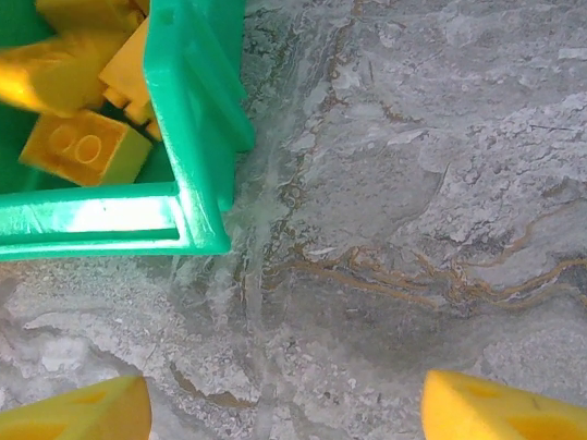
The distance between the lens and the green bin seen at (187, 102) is 124 mm.
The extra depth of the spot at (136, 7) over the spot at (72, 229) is 54 mm.
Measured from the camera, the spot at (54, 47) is 185 mm away.
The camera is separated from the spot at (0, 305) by 201 mm.
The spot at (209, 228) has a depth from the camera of 142 mm.
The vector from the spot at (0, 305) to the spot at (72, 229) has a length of 82 mm.
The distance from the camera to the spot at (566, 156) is 159 mm.
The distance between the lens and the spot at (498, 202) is 160 mm.
